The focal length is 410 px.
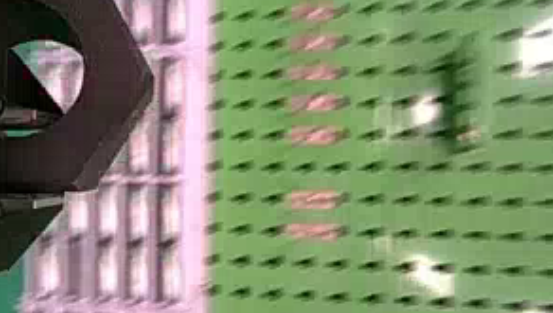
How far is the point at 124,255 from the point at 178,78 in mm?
234

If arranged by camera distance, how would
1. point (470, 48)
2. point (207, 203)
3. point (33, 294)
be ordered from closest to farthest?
point (33, 294) → point (470, 48) → point (207, 203)

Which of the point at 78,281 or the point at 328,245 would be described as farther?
the point at 328,245

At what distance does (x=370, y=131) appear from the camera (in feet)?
2.132

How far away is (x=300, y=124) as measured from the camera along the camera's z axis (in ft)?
2.149

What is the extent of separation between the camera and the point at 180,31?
1.700ft

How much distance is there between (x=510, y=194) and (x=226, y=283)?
443 mm

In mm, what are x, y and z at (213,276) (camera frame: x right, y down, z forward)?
(-102, 190, 644)

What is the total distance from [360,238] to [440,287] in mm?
132

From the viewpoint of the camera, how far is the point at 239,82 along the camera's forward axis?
0.665m

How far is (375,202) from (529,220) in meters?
0.215

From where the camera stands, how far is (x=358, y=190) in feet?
2.114

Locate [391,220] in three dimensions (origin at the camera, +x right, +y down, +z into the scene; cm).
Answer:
(17.0, 9.7, 63.9)

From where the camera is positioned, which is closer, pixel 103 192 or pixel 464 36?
pixel 103 192

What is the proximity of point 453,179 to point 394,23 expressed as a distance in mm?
253

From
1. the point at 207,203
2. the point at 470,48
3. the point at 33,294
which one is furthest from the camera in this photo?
the point at 207,203

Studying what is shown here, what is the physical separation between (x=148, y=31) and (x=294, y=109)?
254 mm

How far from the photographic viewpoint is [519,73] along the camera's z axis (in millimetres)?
645

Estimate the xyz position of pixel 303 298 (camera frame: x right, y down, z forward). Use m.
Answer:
(0.041, 0.220, 0.639)

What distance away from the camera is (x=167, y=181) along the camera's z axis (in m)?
0.501

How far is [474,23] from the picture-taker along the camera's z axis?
653 millimetres

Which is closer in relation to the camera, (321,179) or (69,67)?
(69,67)

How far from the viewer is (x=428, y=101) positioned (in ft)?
2.128
